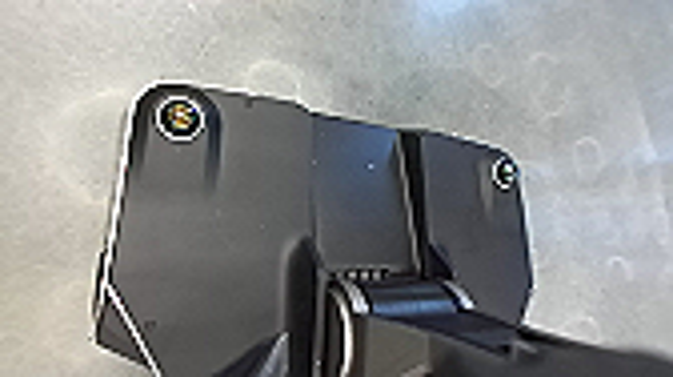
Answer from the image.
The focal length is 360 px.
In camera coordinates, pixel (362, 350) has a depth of 0.376 metres.
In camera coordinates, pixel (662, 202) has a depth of 1.457 metres.
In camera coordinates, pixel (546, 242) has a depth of 1.140 metres.
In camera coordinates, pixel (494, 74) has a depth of 1.110 metres.
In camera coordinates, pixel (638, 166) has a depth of 1.408 metres.
